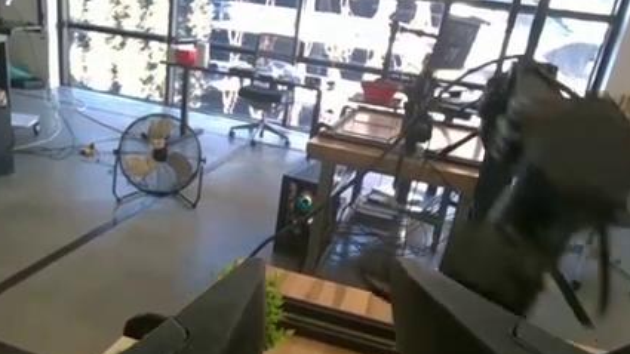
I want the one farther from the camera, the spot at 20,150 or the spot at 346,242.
The spot at 20,150, I'd say.
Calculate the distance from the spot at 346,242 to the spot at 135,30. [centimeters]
The distance is about 345 cm.
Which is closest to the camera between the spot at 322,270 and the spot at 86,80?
The spot at 322,270.
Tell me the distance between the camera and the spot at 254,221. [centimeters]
Its depth is about 312 cm.
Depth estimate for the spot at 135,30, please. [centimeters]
487 cm.
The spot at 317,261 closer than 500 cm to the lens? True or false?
true
